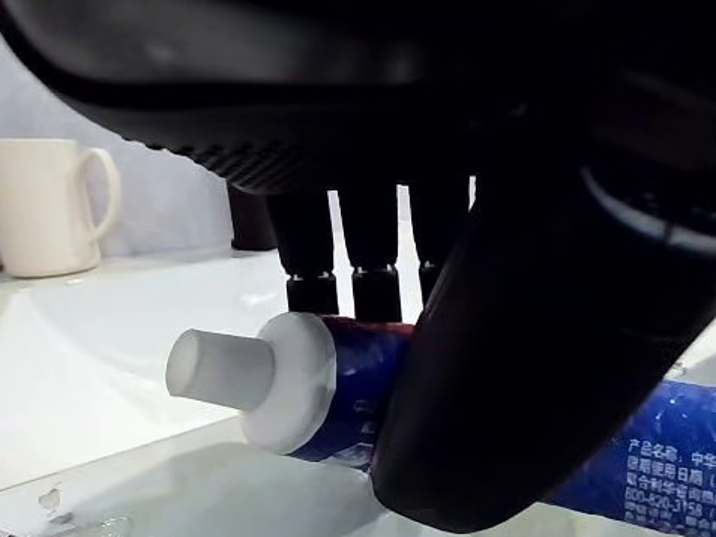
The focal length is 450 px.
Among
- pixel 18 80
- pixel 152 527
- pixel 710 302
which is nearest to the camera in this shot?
pixel 710 302

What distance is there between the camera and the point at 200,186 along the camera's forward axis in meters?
0.577

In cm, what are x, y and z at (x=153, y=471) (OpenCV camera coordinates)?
(-6.2, 6.2, 14.2)

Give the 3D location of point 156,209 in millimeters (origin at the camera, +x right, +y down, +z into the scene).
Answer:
(-224, -64, 557)

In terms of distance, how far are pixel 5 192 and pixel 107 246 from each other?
0.328 feet

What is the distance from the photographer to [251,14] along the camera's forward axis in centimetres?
4.7

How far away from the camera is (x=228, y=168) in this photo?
79mm

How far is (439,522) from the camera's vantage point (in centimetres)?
7.5

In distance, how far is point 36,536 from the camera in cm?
12.8

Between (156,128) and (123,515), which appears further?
(123,515)

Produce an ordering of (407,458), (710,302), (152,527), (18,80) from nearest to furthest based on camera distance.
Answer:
(710,302), (407,458), (152,527), (18,80)

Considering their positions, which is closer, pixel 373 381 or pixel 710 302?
pixel 710 302

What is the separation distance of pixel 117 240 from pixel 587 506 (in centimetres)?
55.0

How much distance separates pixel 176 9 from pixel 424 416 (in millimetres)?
55

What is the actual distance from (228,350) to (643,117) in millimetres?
79

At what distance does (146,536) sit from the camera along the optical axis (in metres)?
0.124

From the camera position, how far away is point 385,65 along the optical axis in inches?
1.96

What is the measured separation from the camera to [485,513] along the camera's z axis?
0.227ft

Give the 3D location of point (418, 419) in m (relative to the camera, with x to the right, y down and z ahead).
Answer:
(0.009, 0.023, 0.065)

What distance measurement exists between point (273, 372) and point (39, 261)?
18.25 inches

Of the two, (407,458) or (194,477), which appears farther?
(194,477)

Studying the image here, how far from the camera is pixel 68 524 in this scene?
129 mm

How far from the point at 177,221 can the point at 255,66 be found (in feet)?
1.832
